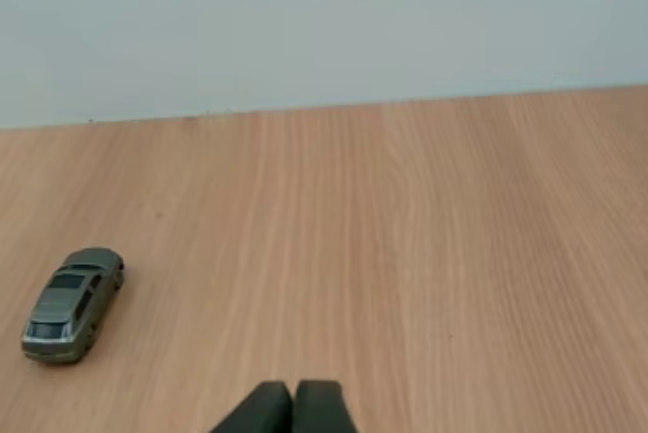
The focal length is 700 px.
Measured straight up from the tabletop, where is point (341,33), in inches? roughly 2.0 inches
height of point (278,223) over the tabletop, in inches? roughly 0.0 inches
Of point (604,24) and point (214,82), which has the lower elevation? point (214,82)
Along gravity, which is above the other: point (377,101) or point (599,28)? point (599,28)
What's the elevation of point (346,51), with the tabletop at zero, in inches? roughly 1.5 inches
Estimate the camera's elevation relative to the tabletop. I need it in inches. roughly 8.6 inches
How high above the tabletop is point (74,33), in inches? roughly 2.5 inches
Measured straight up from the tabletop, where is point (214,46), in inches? roughly 1.9 inches
